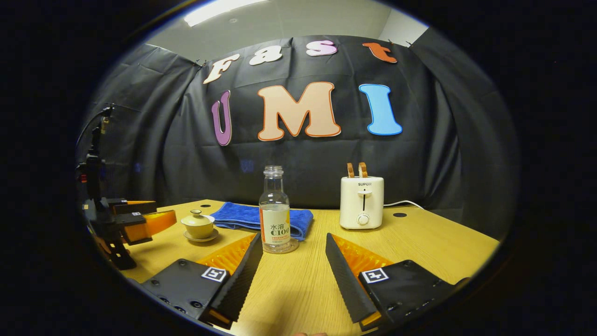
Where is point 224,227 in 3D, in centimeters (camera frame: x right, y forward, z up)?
(-23.4, 38.9, -19.8)

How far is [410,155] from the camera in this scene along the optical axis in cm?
50.4

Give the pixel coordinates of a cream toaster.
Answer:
[362, 203]

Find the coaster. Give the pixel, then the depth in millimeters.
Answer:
(294, 246), 301 millimeters

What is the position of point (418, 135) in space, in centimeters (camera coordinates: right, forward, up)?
(52.6, 48.4, 18.3)

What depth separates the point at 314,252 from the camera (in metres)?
0.274

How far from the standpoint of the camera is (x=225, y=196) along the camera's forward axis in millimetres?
746

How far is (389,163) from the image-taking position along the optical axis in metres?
0.535

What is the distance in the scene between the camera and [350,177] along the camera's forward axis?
44.7 centimetres

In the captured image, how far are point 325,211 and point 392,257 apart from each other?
42.5 cm

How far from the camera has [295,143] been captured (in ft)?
2.041

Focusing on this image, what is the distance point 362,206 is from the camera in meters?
0.359

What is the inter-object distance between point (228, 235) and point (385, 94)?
87.1 centimetres

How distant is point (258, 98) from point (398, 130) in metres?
0.693

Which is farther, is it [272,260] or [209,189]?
[209,189]

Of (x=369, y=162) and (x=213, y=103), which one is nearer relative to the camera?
(x=369, y=162)

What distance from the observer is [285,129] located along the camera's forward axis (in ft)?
2.037

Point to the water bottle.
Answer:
[274,210]

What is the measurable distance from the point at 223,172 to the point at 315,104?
60.6cm

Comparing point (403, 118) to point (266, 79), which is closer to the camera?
point (403, 118)
